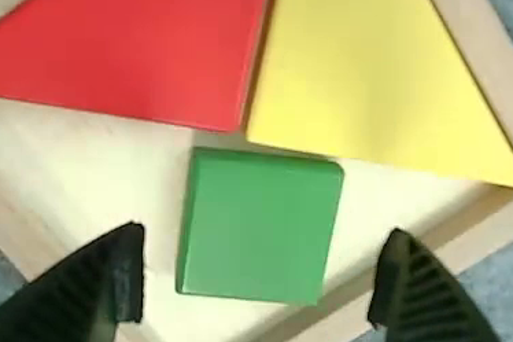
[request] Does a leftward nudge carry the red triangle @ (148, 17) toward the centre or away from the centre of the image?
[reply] away from the centre
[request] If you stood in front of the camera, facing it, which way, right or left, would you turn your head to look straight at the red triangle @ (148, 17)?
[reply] right
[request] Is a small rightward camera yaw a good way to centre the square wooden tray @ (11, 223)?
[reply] no
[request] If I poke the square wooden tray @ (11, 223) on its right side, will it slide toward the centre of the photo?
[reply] no
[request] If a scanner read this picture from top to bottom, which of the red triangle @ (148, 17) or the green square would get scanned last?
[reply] the green square
